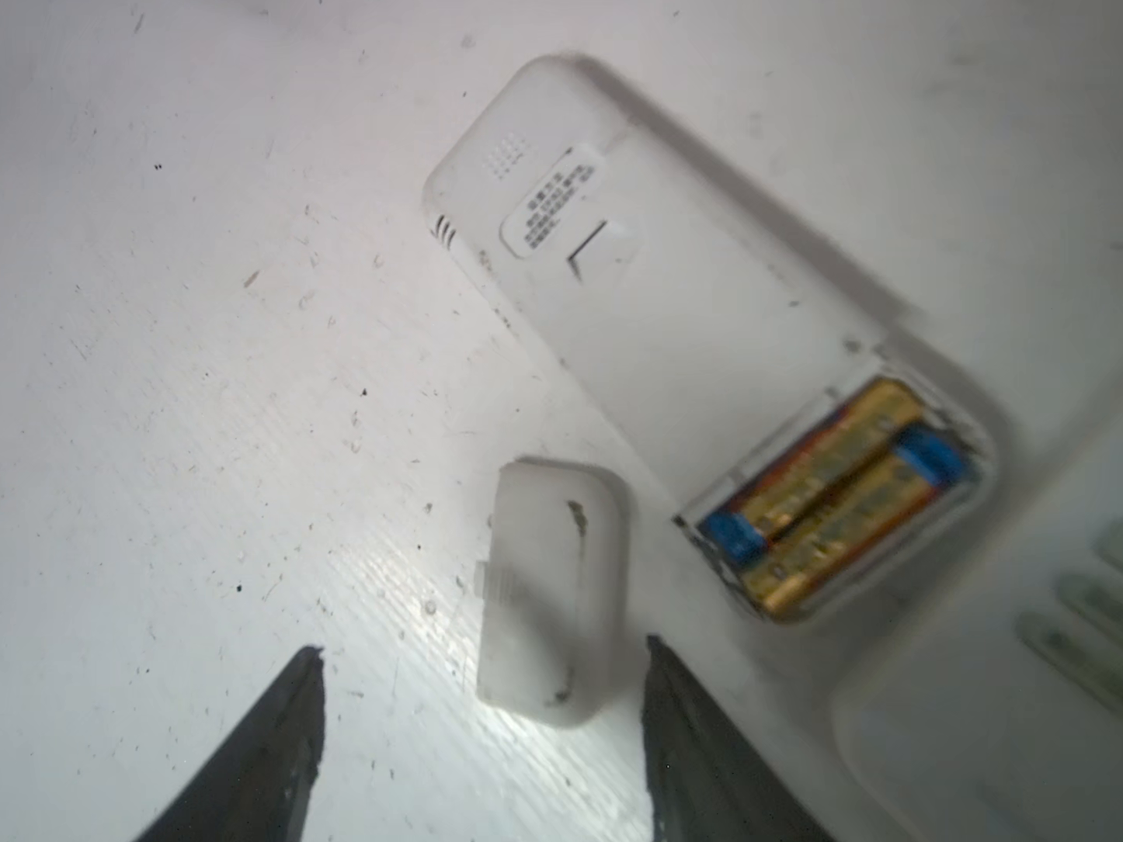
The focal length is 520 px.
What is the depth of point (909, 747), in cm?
8.6
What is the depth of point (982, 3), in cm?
10.8
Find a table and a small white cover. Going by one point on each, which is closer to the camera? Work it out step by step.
Table: pixel (106, 400), depth ~ 21.6 cm
Small white cover: pixel (553, 586), depth ~ 12.0 cm
Depths: 12.0 < 21.6
Answer: small white cover
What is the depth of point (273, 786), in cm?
7.2
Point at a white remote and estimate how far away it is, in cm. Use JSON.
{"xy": [672, 295], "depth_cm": 11.1}
